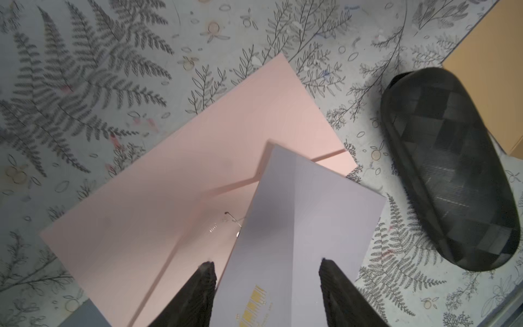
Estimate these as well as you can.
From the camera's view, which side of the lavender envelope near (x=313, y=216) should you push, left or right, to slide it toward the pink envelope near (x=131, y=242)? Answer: Right.
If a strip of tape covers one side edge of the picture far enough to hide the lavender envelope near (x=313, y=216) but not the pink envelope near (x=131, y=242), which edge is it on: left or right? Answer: Right.
